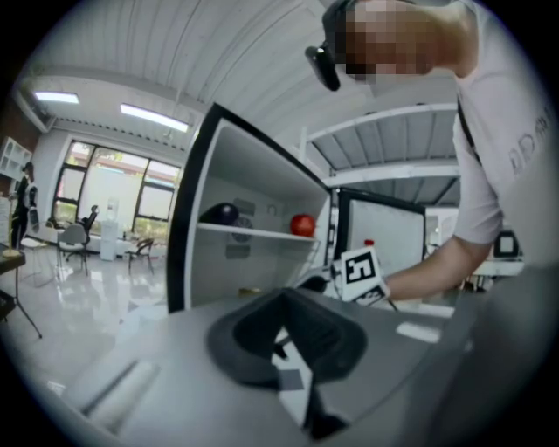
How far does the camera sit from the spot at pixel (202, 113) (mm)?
1470 millimetres

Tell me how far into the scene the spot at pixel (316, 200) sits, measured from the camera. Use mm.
443 millimetres

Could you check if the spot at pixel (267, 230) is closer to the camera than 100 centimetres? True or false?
true

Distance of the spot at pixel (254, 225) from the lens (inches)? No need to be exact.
18 inches

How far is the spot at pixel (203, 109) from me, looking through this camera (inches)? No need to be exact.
58 inches

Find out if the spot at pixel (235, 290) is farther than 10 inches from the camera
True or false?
true

